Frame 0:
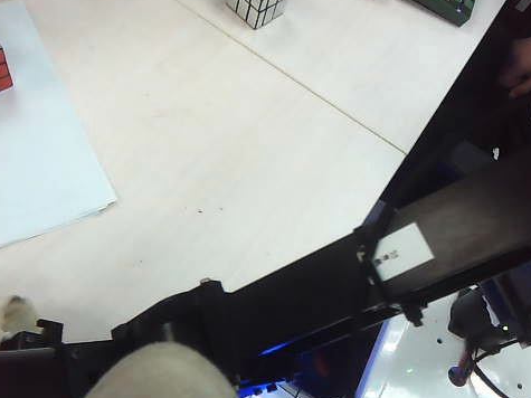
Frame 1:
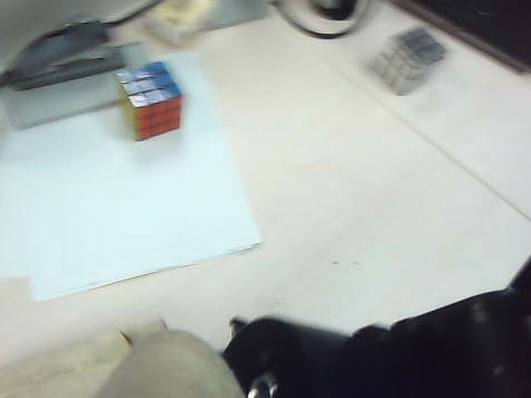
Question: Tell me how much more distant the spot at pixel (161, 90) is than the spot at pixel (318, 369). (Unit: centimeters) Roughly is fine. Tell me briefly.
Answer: Estimated 38 centimeters.

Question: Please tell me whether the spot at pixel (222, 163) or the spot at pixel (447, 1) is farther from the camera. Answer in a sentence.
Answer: The spot at pixel (447, 1) is deeper.

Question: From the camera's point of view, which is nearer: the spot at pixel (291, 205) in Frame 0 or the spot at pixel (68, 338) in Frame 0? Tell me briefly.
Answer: the spot at pixel (68, 338) in Frame 0

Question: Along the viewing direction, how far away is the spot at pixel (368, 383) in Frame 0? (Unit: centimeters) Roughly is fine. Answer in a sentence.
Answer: I'd estimate 51 centimeters.

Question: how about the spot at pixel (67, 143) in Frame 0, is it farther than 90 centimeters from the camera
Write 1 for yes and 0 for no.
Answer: 0

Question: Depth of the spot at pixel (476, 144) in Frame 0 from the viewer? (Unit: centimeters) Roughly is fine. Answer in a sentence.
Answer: It's roughly 94 centimeters from the lens.

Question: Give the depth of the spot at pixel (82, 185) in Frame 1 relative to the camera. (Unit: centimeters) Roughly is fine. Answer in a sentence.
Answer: It's 56 centimeters away.

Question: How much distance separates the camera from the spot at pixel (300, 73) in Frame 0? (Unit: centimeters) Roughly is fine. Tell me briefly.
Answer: 68 centimeters, roughly.

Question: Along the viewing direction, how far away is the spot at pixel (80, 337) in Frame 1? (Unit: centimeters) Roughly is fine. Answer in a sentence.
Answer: I'd say 48 centimeters.

